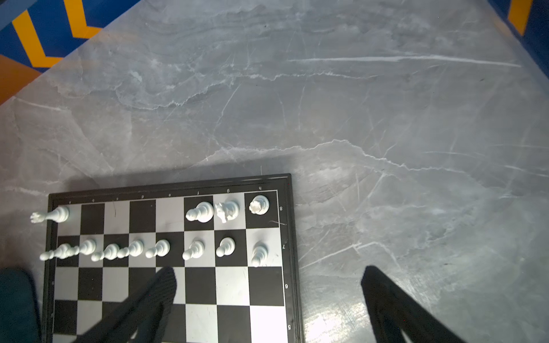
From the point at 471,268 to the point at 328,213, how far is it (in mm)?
137

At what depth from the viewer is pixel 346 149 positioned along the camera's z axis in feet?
0.695

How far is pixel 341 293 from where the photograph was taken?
200 mm

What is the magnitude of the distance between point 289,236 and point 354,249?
0.072 m

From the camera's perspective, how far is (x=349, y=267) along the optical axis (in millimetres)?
201

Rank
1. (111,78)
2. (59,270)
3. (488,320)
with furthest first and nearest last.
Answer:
(111,78), (59,270), (488,320)

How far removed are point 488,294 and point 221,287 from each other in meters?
0.254

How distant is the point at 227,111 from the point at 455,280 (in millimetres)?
290

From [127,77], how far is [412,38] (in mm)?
363

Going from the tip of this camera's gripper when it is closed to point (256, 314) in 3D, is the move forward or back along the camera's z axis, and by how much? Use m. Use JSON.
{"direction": "forward", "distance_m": 0.098}

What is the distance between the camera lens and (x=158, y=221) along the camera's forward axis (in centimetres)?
22.0

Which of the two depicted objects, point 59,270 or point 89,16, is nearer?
point 59,270

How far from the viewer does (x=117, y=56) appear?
28.0 cm

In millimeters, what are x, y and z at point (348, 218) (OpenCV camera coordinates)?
(85, 53, 205)

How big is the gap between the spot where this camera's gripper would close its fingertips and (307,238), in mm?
127

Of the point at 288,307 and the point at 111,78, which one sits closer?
the point at 288,307

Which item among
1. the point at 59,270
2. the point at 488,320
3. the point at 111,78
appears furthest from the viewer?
the point at 111,78

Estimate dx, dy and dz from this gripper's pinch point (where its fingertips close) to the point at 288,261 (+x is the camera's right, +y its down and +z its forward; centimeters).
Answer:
(2.2, 3.9, 9.8)

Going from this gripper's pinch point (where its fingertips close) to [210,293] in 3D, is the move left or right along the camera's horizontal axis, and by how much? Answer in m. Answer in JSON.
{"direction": "left", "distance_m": 0.060}

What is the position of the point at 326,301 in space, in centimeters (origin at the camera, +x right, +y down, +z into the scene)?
(6.2, 13.3, 20.1)

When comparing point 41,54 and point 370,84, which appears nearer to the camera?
point 370,84

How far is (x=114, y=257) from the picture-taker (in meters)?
0.221

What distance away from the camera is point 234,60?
0.807ft

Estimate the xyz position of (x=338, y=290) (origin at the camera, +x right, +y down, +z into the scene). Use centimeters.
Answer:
(7.4, 12.2, 20.0)

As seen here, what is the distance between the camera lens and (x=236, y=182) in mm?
208

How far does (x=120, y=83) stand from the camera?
0.275m

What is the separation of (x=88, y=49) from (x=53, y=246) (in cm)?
26.6
